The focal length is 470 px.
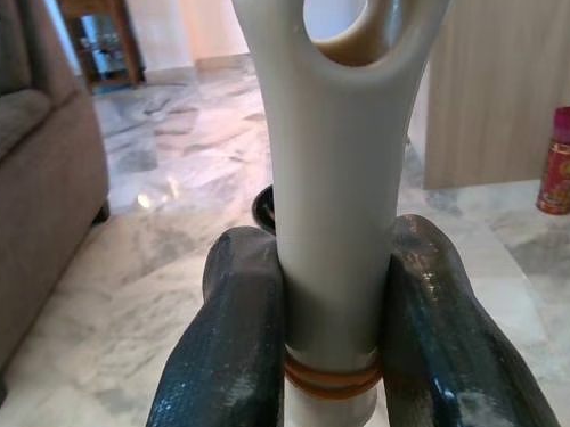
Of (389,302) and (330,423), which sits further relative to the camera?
(330,423)

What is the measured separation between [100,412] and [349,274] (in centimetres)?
113.1

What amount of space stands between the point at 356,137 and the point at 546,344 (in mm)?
1142

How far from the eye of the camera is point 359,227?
0.075 m

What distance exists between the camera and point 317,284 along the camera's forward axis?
0.251ft

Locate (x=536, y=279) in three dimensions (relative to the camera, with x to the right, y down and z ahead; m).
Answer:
(0.650, 0.171, 1.178)

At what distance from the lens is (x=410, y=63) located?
6.5 centimetres

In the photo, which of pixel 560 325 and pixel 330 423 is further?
pixel 560 325

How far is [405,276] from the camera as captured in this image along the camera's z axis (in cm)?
7.7

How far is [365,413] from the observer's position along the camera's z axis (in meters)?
0.108

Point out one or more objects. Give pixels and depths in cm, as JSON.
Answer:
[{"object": "handle", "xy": [339, 179], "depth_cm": 7.0}]

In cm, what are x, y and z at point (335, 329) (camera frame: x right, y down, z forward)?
(0.9, 2.0, 8.1)

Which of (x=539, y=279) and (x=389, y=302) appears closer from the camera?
(x=389, y=302)

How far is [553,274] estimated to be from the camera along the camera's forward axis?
46.69 inches

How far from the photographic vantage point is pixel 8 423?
1047mm

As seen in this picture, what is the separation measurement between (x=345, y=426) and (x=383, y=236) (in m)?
0.054

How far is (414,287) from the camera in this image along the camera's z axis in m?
0.074

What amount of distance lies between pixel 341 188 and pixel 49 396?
123.8 cm
